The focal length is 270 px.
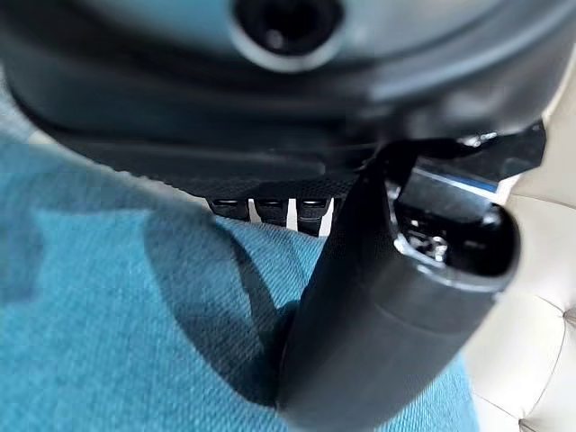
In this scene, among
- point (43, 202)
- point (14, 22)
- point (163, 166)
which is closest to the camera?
point (14, 22)

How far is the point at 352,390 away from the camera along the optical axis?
0.245 feet

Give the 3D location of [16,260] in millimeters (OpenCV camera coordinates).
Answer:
(-88, 11, 84)

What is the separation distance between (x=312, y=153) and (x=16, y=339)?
94mm

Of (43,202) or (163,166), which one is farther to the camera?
(43,202)

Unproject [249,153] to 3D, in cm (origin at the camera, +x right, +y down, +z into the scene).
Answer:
(-1.2, -1.7, 6.3)

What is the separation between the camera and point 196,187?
82mm

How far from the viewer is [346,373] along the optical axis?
0.243ft

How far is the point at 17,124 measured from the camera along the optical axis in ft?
0.327

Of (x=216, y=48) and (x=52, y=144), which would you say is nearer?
(x=216, y=48)

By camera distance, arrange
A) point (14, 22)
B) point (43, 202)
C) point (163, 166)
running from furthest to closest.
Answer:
point (43, 202)
point (163, 166)
point (14, 22)

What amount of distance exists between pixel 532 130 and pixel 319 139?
0.048 metres

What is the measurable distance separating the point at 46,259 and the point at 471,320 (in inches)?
4.91

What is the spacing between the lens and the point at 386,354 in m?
0.069

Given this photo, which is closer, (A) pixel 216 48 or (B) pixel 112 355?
(A) pixel 216 48

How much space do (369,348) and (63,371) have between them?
0.082 m

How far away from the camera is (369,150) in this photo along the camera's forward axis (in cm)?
6.3

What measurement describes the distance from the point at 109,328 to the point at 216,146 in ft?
0.222

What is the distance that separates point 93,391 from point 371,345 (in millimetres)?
77

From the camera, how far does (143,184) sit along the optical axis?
9.7 centimetres

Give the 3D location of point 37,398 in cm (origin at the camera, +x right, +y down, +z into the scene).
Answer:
(-6.8, 4.4, 6.9)

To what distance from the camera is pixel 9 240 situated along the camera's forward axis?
8.4 centimetres

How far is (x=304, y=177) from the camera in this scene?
0.076 meters
